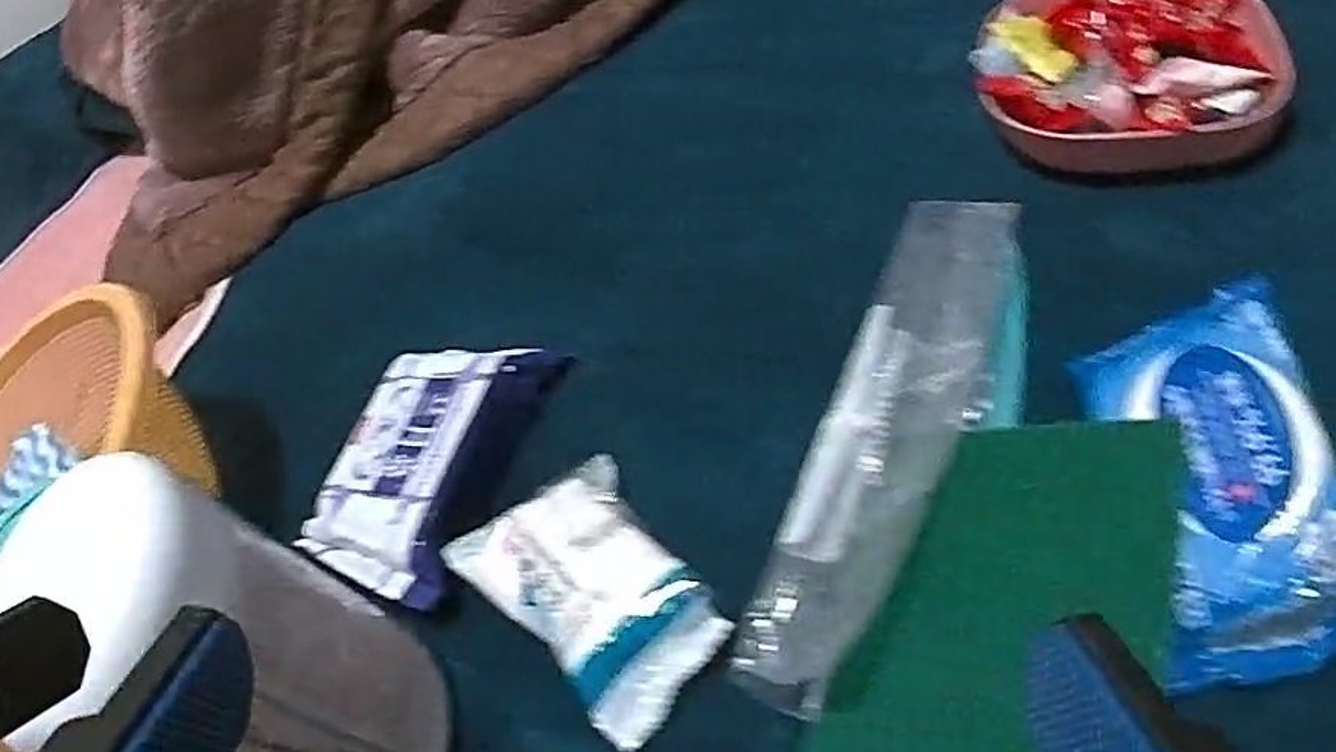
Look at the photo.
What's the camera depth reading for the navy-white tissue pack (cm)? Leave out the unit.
36.8
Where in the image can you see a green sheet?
column 991, row 696
